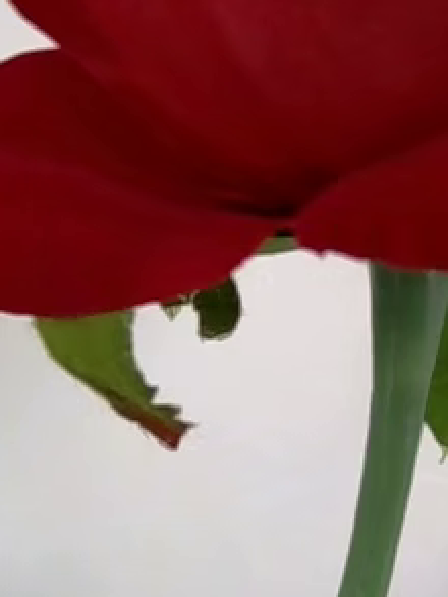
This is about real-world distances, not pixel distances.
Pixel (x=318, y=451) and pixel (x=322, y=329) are 38 mm apart.
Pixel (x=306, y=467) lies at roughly 246 mm from the camera.
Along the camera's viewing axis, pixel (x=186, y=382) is 244 mm out.
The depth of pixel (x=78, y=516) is 253 mm.
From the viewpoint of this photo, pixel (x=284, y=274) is 238 mm away.
